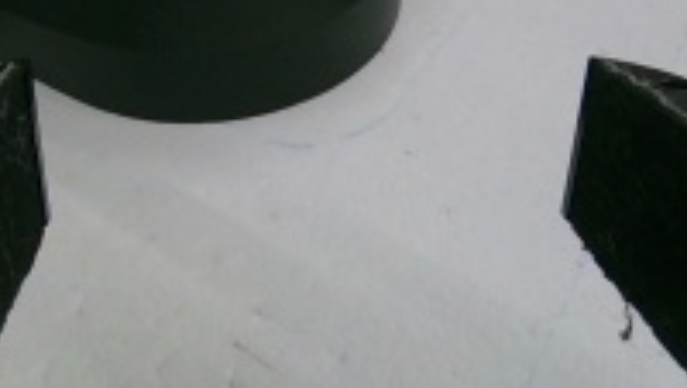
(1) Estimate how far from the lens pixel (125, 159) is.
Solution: 22.7 cm
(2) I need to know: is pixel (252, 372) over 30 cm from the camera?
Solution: no
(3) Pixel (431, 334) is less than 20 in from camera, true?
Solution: yes
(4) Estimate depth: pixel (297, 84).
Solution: 24.0 cm
